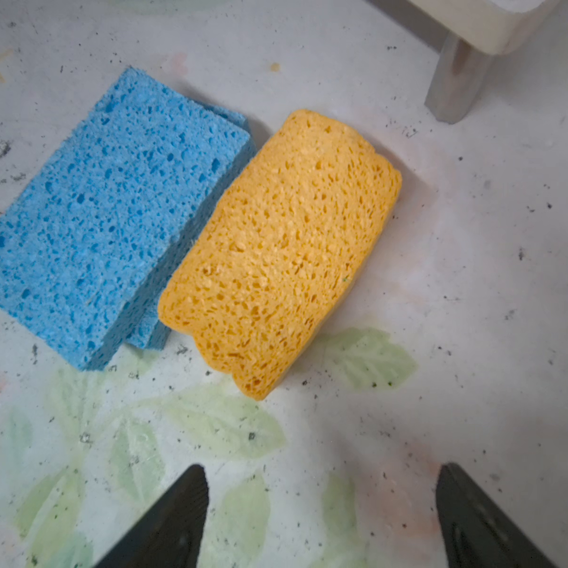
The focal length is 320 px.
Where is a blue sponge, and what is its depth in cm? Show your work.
Position in the image: (83, 251)
Endpoints: (25, 325), (203, 108)
Apparent size = √((203 - 25)² + (325 - 108)²) = 281 px
Actual size ≈ 11.8 cm
Distance from the camera = focal length × actual size / apparent size = 320 × 11.8 / 281 = 13.4 cm
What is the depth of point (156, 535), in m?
0.066
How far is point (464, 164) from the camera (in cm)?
17.5
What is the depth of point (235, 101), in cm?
18.7
